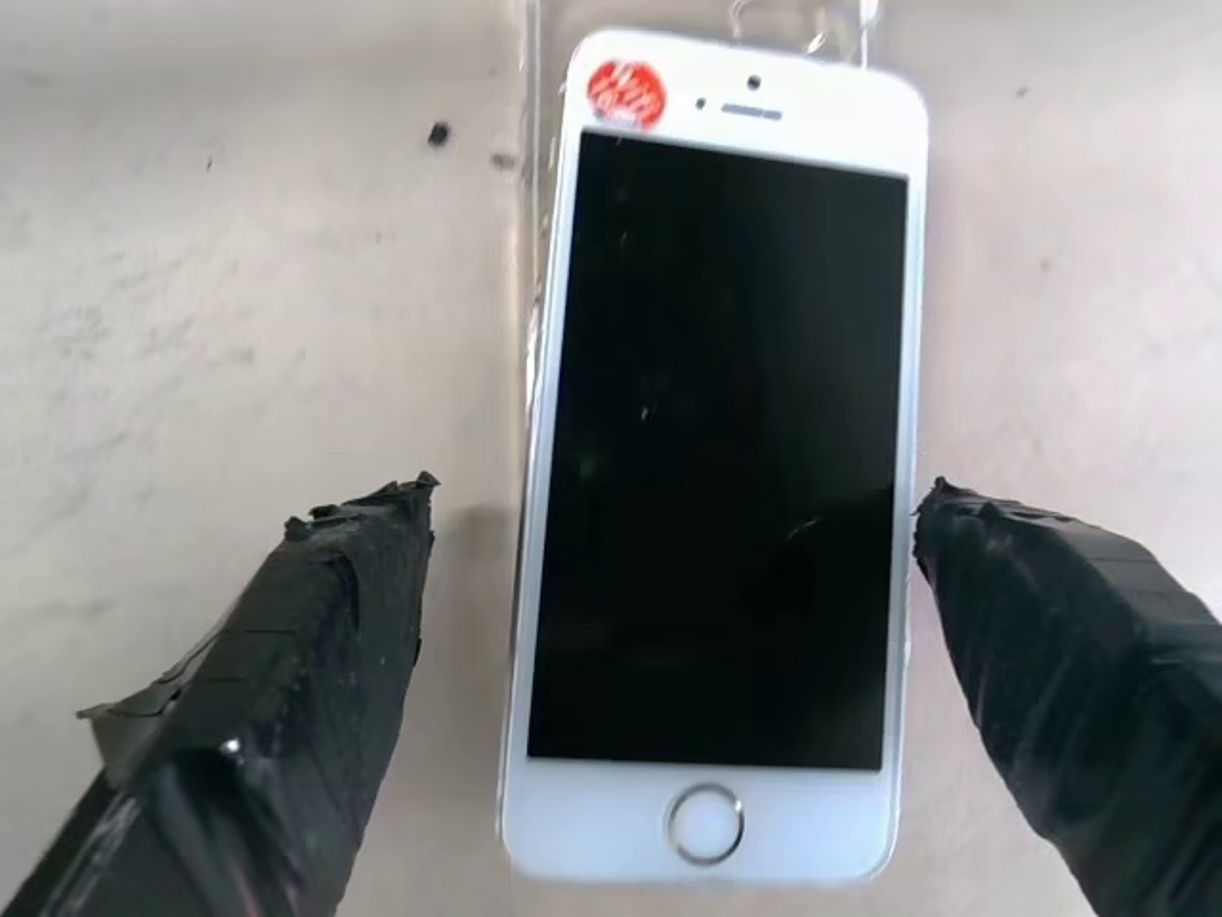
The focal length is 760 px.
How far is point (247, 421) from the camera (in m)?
0.110
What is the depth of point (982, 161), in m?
0.129
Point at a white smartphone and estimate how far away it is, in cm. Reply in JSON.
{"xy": [724, 459], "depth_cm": 10.5}
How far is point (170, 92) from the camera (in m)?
0.111
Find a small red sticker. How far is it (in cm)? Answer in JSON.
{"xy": [623, 92], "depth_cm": 10.6}
